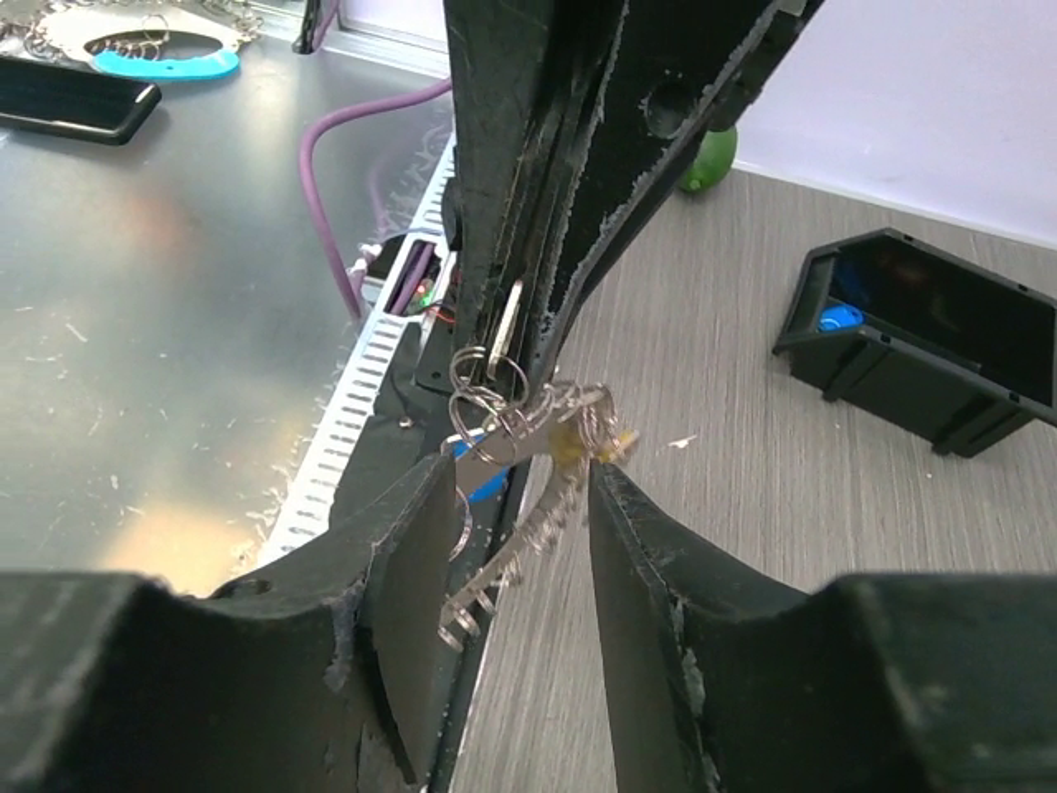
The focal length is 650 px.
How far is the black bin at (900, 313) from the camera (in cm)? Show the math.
Real size ≈ 13.1 cm
Opposite edges: (896, 423), (965, 261)
Size in pixels = sqrt((965 - 896)^2 + (423 - 261)^2) = 176 px
Distance from the camera = focal length * real size / size in pixels = 650 * 13.1 / 176 = 48.4 cm
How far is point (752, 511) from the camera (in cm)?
43.4
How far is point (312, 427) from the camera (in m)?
0.422
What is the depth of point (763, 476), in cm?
44.9
